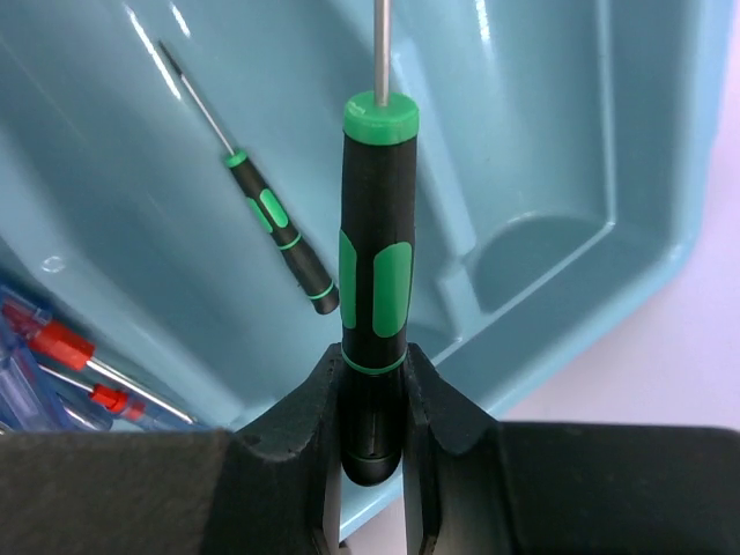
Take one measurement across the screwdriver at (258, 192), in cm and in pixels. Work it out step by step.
Real size: about 14.0 cm
Edge pixels: (171, 54), (333, 310)
Size in the image = sqrt((333 - 171)^2 + (310 - 54)^2) = 303 px
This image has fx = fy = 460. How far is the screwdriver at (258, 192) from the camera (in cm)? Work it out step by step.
Distance from the camera = focal length * real size / size in the image = 460 * 14.0 / 303 = 21.3 cm
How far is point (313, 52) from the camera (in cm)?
16.2
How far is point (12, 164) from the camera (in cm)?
15.4
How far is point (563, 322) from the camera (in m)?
0.256
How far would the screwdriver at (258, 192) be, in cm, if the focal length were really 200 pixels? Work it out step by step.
Distance from the camera = focal length * real size / size in the image = 200 * 14.0 / 303 = 9.2 cm
